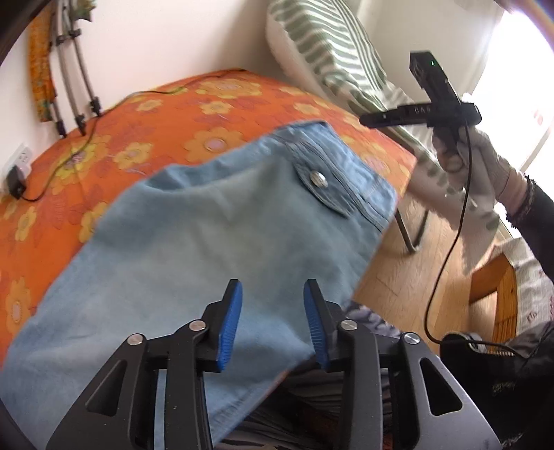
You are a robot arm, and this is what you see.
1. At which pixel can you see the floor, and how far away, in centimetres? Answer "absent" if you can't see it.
[408, 277], 64.7 centimetres
